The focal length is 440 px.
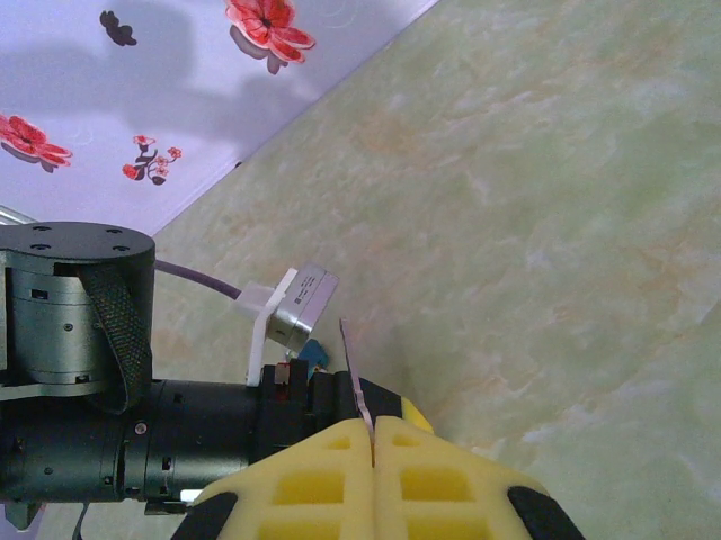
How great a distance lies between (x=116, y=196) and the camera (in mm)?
740

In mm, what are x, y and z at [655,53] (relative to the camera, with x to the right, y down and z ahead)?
(181, -135, 269)

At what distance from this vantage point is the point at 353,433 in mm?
85

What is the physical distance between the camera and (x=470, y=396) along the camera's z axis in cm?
25.4

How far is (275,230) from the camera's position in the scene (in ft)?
1.65

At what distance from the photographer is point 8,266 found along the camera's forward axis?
15.3cm

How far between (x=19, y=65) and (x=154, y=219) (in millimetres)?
297

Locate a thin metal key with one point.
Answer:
[355,377]

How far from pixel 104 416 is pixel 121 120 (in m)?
0.56

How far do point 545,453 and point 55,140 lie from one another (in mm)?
753

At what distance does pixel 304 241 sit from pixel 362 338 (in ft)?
0.50

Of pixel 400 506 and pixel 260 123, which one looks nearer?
pixel 400 506

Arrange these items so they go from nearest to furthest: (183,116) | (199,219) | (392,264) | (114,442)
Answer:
(114,442) → (392,264) → (183,116) → (199,219)

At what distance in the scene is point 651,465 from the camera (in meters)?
0.18

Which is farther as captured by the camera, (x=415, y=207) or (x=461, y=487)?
(x=415, y=207)

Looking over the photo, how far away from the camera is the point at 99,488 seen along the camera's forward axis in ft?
0.59

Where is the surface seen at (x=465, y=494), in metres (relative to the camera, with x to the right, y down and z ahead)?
(0.016, 0.036, 0.070)

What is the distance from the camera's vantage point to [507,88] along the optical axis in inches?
13.58
